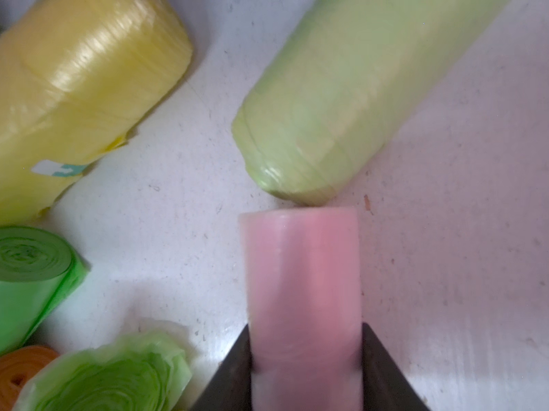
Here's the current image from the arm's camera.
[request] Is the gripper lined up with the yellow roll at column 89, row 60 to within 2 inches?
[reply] No.
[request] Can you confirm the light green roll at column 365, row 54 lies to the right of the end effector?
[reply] Yes.
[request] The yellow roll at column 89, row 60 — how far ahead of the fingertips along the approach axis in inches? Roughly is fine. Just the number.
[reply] 2
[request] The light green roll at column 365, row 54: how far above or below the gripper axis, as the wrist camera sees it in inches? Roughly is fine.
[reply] 4 up
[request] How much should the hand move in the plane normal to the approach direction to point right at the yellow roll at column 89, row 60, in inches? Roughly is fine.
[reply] 4 left / 4 up
